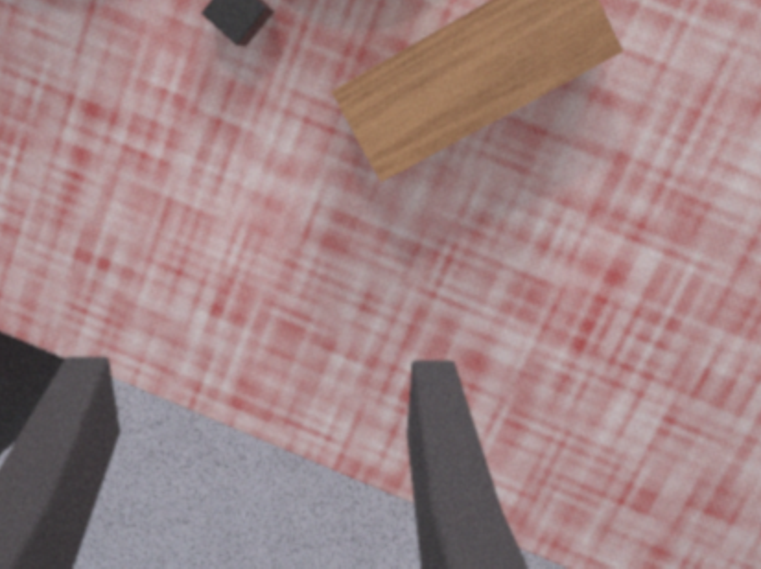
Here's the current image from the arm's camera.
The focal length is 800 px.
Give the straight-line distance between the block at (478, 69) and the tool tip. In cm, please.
18.1
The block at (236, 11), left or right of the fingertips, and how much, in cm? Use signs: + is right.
-2.6
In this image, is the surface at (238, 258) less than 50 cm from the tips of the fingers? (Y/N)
Y
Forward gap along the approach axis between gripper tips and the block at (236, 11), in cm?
20.4
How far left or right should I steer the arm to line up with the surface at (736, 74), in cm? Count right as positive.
15.5
